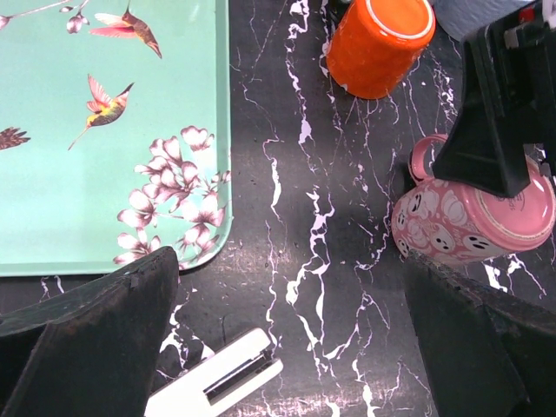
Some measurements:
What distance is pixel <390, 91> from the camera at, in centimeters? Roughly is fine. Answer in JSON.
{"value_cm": 42}
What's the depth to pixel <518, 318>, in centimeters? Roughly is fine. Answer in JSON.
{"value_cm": 8}
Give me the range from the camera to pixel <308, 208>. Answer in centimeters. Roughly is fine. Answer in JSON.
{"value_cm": 36}
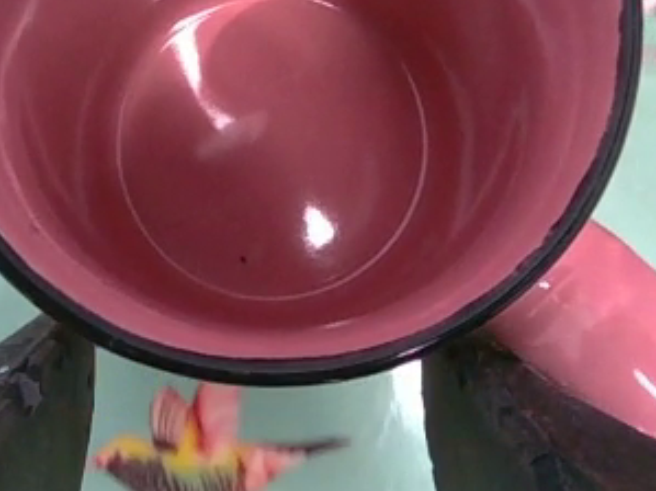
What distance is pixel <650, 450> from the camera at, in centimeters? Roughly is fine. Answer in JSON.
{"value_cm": 9}
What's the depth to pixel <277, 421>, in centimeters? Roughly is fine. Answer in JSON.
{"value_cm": 22}
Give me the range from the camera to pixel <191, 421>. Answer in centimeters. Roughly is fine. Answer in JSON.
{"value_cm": 22}
